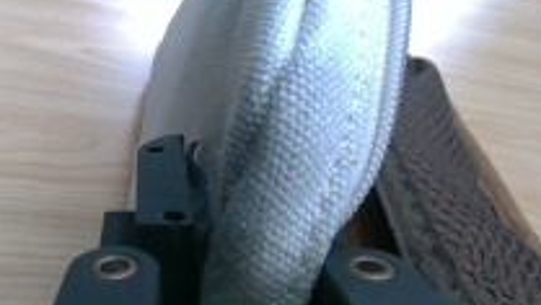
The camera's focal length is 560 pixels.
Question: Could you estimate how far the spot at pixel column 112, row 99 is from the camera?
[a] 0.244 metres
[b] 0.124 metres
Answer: a

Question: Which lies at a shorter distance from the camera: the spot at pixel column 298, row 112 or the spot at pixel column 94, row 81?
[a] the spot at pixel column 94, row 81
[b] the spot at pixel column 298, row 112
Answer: b

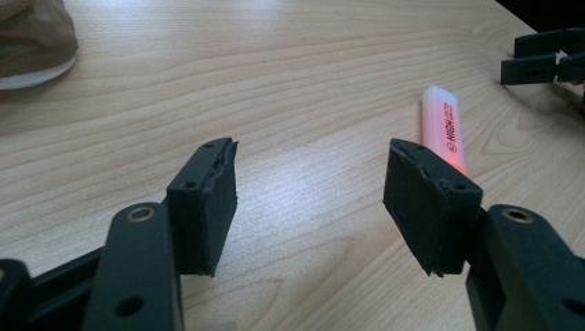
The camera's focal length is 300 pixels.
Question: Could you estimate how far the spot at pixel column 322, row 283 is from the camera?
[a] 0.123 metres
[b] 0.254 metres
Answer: a

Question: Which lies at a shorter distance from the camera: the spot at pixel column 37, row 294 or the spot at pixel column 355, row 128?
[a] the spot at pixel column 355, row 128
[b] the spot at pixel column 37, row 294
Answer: b

